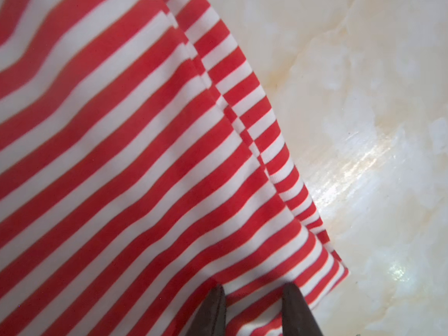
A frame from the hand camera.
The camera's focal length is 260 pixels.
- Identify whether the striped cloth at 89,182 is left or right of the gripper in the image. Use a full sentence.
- To bring the tool in line with the striped cloth at 89,182, nudge it left.
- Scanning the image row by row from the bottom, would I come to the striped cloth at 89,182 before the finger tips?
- No.
